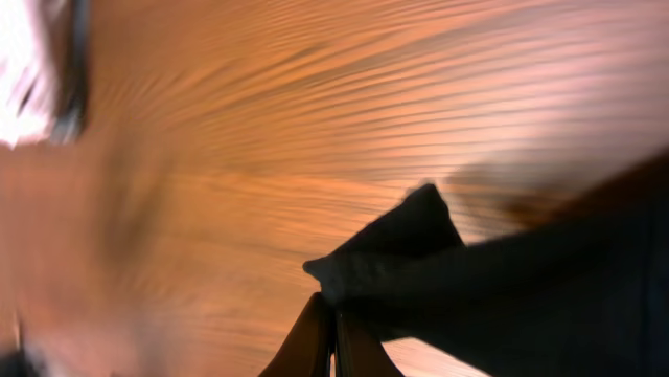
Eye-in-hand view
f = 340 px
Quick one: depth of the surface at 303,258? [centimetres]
Depth: 34.1 cm.
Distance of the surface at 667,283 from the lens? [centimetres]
Close to 20.2 cm.
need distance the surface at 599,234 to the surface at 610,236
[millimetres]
I'd say 6 mm.
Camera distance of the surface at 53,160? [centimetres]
Estimated at 60.8 cm.
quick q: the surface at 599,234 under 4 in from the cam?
no
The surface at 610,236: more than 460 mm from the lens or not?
no
